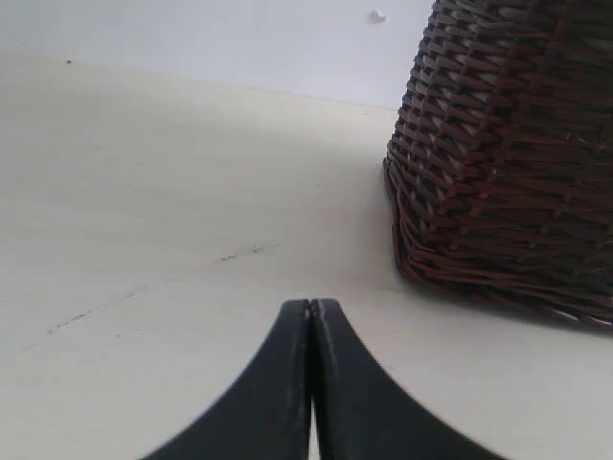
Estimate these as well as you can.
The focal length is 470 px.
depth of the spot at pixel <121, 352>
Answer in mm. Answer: About 295 mm from the camera.
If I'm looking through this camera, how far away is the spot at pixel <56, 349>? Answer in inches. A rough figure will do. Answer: The depth is 11 in.
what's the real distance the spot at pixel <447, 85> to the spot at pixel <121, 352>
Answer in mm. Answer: 300 mm or so.
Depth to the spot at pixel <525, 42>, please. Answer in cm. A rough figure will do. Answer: That's 30 cm.
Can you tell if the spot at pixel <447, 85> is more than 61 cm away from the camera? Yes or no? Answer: No.
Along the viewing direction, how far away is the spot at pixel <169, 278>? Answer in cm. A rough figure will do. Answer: Close to 35 cm.
